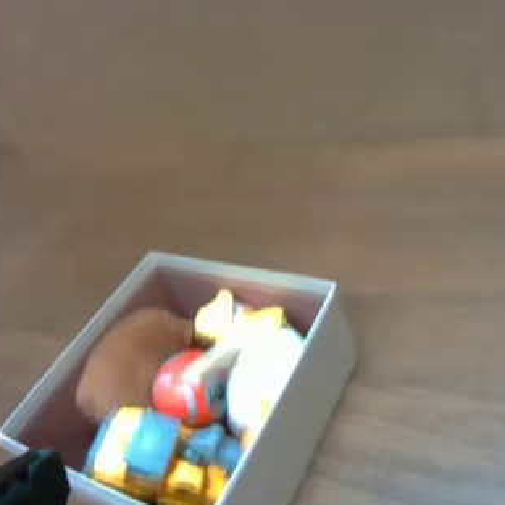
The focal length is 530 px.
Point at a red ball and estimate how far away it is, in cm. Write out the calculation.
Pixel: (189, 400)
Edge pixels: (189, 350), (189, 425)
Span in the image = 425 - 350 = 75 px
Physical span: about 5.5 cm
Depth = focal length * physical span / span in the image = 530 * 5.5 / 75 = 38.9 cm
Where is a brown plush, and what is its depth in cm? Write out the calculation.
Pixel: (154, 333)
Edge pixels: (90, 417), (167, 313)
Span in the image = sqrt((167 - 90)^2 + (417 - 313)^2) = 129 px
Physical span: about 9.9 cm
Depth = focal length * physical span / span in the image = 530 * 9.9 / 129 = 40.7 cm
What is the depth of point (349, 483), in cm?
37.8
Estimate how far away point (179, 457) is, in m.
0.355
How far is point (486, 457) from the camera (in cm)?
36.6
